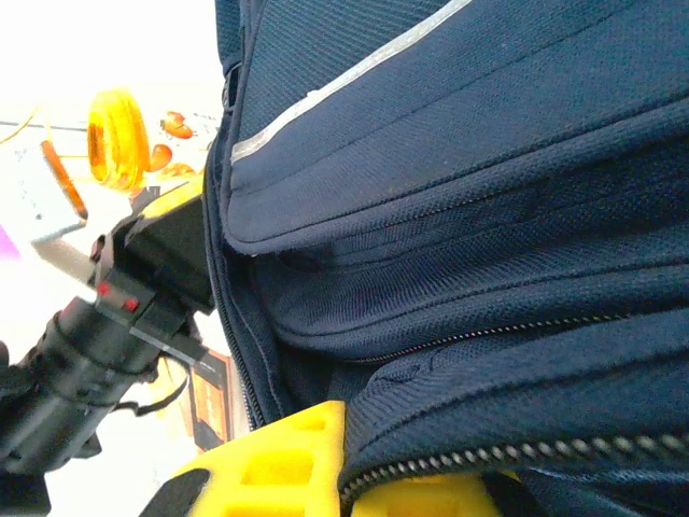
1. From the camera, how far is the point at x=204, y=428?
53.4 centimeters.
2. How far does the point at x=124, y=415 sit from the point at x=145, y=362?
65.3 centimeters.
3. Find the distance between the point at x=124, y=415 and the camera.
77.7 centimeters.
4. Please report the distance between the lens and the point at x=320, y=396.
14.4 centimeters.
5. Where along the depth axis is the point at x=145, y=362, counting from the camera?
23.9 centimeters.
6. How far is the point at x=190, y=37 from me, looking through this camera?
46.0 centimeters.
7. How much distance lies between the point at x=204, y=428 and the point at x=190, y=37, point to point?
46.3 centimeters.
